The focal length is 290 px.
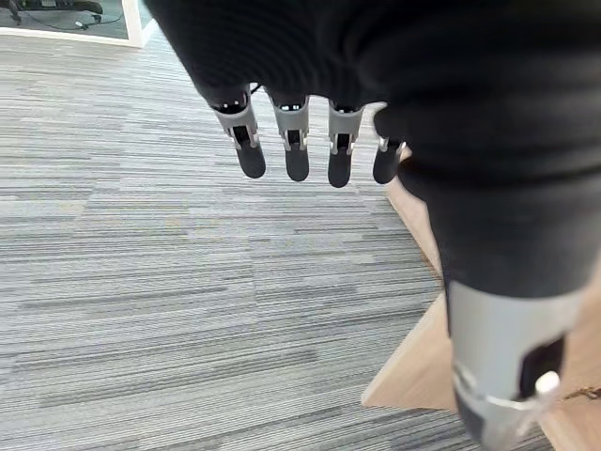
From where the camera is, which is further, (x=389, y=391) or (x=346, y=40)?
(x=389, y=391)

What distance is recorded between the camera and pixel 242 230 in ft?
2.829

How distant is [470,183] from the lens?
0.057 m

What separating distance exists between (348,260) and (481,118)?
84.6cm

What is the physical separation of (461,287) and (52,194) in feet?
3.348

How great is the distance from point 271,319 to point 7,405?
18.13 inches

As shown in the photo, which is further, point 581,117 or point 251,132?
point 251,132

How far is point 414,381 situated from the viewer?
572 mm

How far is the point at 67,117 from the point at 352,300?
116.8 centimetres

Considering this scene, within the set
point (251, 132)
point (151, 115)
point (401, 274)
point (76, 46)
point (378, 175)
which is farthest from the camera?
point (76, 46)

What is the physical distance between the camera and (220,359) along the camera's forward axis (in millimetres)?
592

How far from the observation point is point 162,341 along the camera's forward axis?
0.588 metres

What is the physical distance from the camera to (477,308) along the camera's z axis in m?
0.069

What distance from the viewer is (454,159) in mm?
57

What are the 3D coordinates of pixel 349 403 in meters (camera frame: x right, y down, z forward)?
(0.087, 0.326, 0.596)

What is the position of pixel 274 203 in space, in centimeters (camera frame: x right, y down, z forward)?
(-10.9, -13.3, 99.3)

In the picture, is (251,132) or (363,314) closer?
(251,132)

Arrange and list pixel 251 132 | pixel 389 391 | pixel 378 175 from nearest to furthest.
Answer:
pixel 251 132 → pixel 378 175 → pixel 389 391

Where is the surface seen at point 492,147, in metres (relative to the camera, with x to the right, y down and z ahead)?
(0.033, -0.017, 0.052)

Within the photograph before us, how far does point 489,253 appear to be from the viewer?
62 mm

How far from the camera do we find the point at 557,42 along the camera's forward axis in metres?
0.042

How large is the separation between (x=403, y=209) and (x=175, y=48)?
992 mm

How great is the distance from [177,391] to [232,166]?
0.777 m
